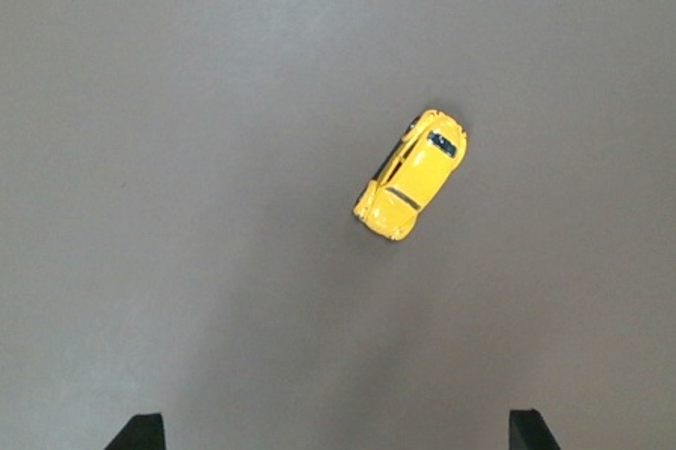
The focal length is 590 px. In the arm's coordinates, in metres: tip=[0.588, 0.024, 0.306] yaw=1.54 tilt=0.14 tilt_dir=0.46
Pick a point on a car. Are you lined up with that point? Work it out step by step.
Car: at (426, 156)
Spot straight below the gripper: (333, 188)
Error right in the picture ≈ 0.070 m
Error up in the picture ≈ 0.029 m
Picture right, in the arm's axes = (cos(yaw), sin(yaw)) = (cos(1.54), sin(1.54)) = (0.031, 1.000)
Picture up, in the arm's axes = (-sin(yaw), cos(yaw)) = (-1.000, 0.031)
Move = error right × picture right + error up × picture up = 0.070 × (0.031, 1.000) + 0.029 × (-1.000, 0.031) = (-0.027, 0.071) m
Goal = tip + move = (0.588, 0.024) + (-0.027, 0.071) = (0.561, 0.095) m
Distance to move = √((-0.027)² + 0.071²) = 0.076 m
Lined up (within 0.02 m)? 0.076 ≥ 0.02, so no
